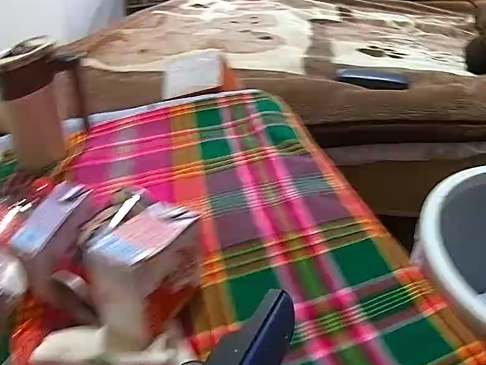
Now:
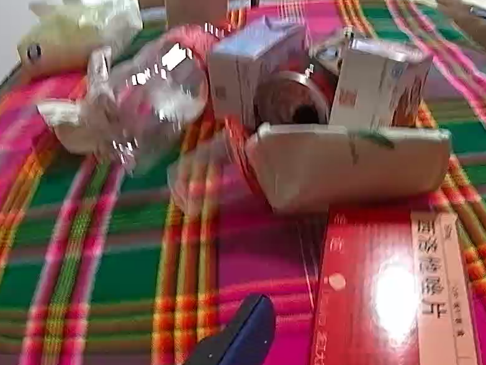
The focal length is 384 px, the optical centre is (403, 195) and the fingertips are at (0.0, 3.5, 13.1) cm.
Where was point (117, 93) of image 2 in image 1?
out of view
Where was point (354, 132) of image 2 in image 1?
[91, 359]
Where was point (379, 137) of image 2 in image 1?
out of view
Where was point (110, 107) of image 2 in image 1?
out of view
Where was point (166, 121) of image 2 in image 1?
[0, 301]
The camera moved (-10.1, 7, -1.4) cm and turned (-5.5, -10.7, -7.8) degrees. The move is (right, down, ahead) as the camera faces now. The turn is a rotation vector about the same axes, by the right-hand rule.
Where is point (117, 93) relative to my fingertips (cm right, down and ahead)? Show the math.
Match in image 1: out of view, so can't triangulate
Depth by eye ≈ 16.2 cm
Right of the camera ≈ -15.7 cm
Down from the camera ≈ -5.6 cm
From the fingertips = (right, down, depth) - fingertips = (-15.7, -5.6, 16.2) - (0.0, 3.5, 13.1) = (-15.7, -9.1, 3.1) cm
Is that point where the fingertips would close? no
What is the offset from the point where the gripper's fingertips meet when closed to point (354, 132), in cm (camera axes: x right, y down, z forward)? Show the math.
Match in image 1: (91, 359)
Lens distortion: too large to triangulate
Depth by eye ≈ 15.9 cm
Right of the camera = (x - centre x) × depth / focal length = (354 - 403) × 15.9 / 384 = -2.0 cm
Down from the camera = (y - centre y) × depth / focal length = (132 - 195) × 15.9 / 384 = -2.6 cm
From the fingertips = (right, down, depth) - fingertips = (-2.0, -2.6, 15.9) - (0.0, 3.5, 13.1) = (-2.0, -6.1, 2.8) cm
Is that point where the fingertips would close? no
